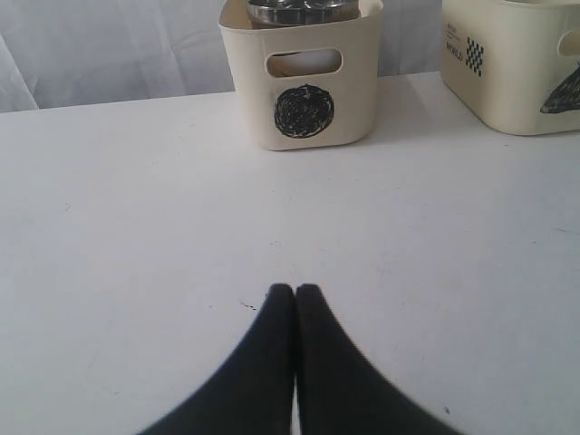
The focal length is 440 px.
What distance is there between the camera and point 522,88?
467 mm

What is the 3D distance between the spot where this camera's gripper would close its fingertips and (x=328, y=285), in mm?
228

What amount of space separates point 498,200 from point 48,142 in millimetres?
566

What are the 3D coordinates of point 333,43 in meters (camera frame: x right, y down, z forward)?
(0.044, -0.151, 0.439)

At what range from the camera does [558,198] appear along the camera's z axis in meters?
0.411

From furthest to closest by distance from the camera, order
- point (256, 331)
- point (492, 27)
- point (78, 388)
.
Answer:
point (492, 27), point (78, 388), point (256, 331)

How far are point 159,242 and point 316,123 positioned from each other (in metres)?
0.215

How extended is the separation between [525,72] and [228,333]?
384 mm

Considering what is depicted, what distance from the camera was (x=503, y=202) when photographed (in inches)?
16.26

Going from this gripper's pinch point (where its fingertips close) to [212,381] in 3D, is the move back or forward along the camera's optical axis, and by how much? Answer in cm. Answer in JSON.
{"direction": "back", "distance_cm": 4.6}

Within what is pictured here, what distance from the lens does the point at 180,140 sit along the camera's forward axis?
584 mm

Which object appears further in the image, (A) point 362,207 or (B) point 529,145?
(B) point 529,145

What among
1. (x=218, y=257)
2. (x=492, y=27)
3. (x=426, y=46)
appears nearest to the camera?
(x=218, y=257)

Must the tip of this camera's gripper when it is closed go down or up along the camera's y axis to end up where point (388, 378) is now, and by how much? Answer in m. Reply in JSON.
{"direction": "down", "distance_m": 0.079}

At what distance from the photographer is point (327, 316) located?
3.77 inches

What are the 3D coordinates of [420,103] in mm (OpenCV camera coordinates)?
(180, -127, 609)

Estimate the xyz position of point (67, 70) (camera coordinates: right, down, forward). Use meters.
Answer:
(-0.374, -0.215, 0.763)

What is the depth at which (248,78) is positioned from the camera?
46.9 cm

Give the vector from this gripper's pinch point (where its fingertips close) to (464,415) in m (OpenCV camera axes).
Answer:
(0.097, 0.090, 0.132)

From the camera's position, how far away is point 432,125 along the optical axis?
1.814ft

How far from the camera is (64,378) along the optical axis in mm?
296

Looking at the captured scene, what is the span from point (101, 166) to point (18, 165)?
0.373 ft

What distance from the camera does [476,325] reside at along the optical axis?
0.990ft

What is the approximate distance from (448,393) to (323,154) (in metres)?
0.307

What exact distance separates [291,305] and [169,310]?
26.0 cm

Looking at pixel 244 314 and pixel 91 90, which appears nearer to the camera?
pixel 244 314

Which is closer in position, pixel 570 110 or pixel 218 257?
pixel 218 257
